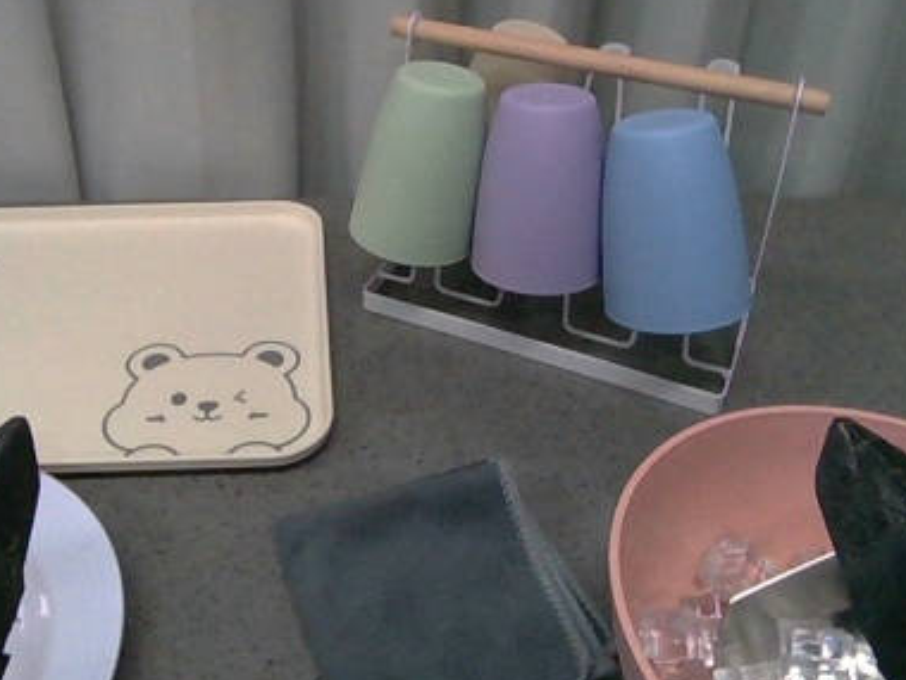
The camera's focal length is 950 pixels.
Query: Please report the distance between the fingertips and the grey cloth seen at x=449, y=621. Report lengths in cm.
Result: 35.0cm.
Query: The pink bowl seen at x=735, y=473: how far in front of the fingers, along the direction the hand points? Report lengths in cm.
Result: 22.0cm.
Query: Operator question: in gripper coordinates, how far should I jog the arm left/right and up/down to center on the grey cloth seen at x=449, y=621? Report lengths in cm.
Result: 4.3cm right; 28.6cm down.
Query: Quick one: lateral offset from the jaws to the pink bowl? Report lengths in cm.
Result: 16.3cm right.
